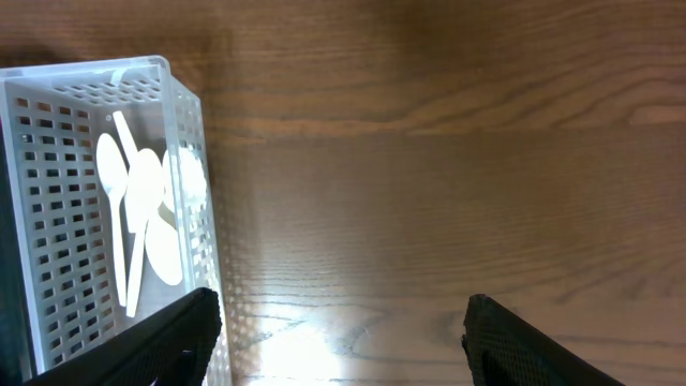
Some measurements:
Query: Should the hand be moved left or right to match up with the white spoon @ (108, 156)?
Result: Left.
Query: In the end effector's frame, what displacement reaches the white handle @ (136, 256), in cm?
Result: 19.8 cm to the left; 12.5 cm down; 20.5 cm forward.
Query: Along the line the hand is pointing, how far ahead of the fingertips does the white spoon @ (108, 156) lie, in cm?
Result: 23.4 cm.
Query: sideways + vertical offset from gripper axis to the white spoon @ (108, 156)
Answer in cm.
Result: 21.8 cm to the left; 3.3 cm down.
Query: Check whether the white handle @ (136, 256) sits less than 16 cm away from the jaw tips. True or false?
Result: False.
